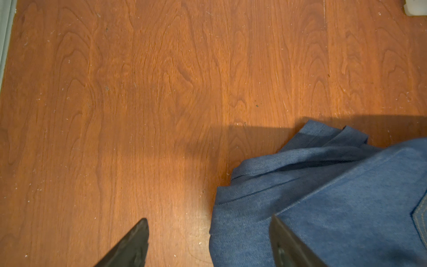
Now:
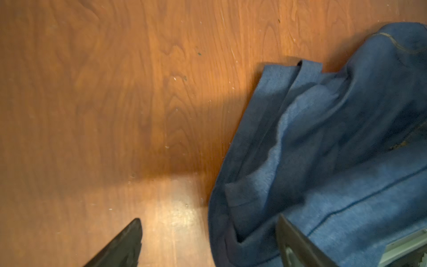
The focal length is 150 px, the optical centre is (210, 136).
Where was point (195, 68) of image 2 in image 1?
[253, 116]
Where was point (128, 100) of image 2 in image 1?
[205, 139]
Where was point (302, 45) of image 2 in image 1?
[353, 94]
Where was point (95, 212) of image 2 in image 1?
[177, 214]
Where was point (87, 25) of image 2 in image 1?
[186, 90]
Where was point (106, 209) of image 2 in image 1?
[184, 214]
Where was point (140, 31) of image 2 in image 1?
[217, 92]
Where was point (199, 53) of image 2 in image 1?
[256, 105]
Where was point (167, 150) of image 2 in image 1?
[228, 177]
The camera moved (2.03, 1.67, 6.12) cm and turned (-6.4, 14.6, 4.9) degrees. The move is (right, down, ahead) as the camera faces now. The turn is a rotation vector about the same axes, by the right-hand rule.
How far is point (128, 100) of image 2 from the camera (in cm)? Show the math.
Match in image 1: (205, 139)
Lens distortion: small
With the camera's turn undone = (205, 139) rotated by (6.4, -14.6, -4.9) degrees = (165, 124)
Shift in x = 165 − 128 = 37 px
Pixels from centre = 165 − 210 = -45 px
Depth = (focal length × move right − pixels from centre × move ahead) / shift = (150 × 2.03 − (-45) × 6.12) / 37 = (304.5 − (-275.4)) / 37 = 579.9 / 37 = 15.7 cm
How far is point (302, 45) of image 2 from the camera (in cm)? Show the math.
Match in image 1: (353, 94)
Lens distortion: small, but non-square pixels can throw off triangulation
Depth ≈ 22.6 cm
